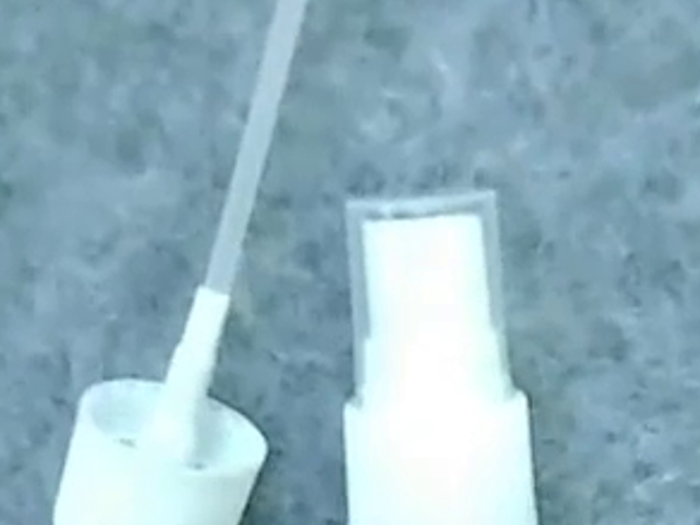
1. Does point (99, 92) fall at a range of less than 8 cm from the camera? (yes/no)
no
2. Quick check: how far is point (164, 109) from point (176, 394), in centimeters? Just the number.
3.5
3. what is distance of point (219, 75) to the camera
I need it in centimeters. Just the number.
13.5
4. What distance separates point (346, 473) from the camera, in centimeters? Just the number.
14.0
5. So how far away from us is point (164, 109) in this picture, in centimeters? Just the number.
13.7
